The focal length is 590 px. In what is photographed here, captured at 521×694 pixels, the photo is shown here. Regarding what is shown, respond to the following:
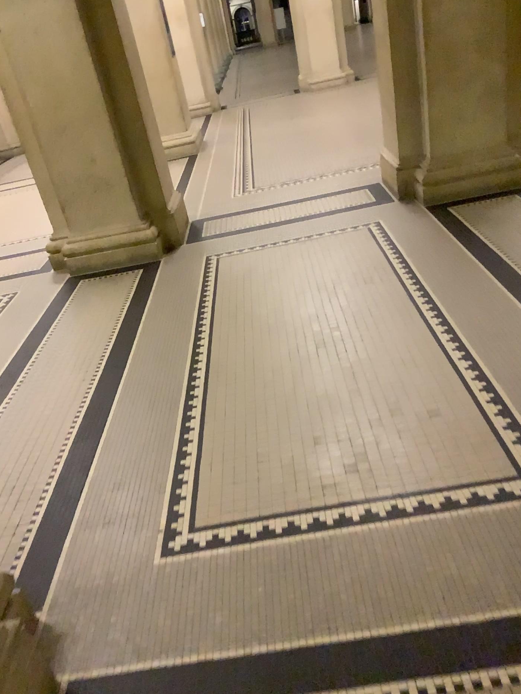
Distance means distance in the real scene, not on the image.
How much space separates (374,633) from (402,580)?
7.0 inches

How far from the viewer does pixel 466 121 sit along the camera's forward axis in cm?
404

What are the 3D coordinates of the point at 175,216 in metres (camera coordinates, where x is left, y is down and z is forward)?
(0.65, -1.00, 4.54)

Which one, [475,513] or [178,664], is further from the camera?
[475,513]

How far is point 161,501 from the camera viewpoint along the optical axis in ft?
6.67

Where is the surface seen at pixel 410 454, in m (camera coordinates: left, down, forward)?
(-0.51, 0.36, 2.01)

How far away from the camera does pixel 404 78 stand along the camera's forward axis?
161 inches

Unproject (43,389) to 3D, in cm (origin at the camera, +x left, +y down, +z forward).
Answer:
(107, 21, 293)

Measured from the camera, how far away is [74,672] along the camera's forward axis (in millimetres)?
1528

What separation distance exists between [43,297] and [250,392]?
2.29 m

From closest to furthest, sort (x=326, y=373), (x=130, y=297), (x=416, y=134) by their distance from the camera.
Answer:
1. (x=326, y=373)
2. (x=130, y=297)
3. (x=416, y=134)

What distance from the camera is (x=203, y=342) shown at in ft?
9.92

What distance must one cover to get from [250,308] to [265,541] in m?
1.68

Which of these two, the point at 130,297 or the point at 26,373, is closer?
the point at 26,373

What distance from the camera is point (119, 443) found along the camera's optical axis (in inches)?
94.1

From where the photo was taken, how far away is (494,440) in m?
1.98

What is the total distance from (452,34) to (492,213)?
117 cm

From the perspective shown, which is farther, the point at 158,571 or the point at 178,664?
the point at 158,571

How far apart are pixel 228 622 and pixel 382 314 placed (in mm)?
1754

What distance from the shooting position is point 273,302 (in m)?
3.29

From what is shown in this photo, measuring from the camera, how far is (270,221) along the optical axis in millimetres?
4638

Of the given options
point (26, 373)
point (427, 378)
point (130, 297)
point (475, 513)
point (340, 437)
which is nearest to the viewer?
point (475, 513)

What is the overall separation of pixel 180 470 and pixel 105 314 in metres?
1.77
